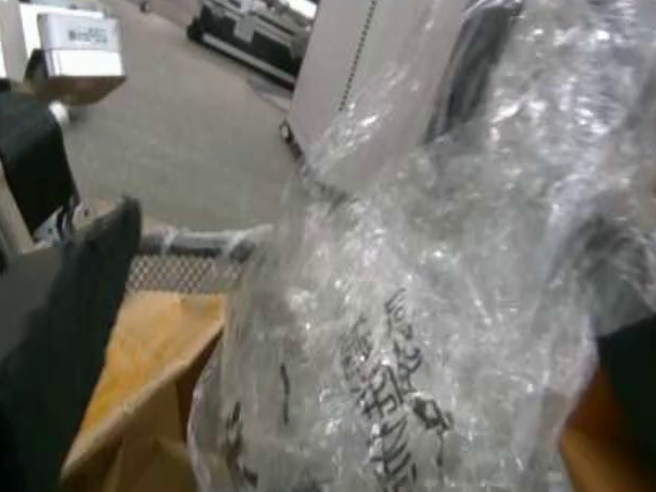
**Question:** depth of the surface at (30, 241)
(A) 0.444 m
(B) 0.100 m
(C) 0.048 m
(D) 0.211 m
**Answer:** (D)

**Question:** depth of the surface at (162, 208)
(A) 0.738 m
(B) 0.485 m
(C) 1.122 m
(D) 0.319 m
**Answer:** (C)

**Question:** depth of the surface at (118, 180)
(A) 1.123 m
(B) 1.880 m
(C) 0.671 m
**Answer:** (A)

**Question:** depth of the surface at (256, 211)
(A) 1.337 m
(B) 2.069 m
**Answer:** (A)

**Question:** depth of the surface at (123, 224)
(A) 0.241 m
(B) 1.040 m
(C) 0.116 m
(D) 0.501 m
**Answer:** (C)

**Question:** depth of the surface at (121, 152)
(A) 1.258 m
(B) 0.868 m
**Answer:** (A)

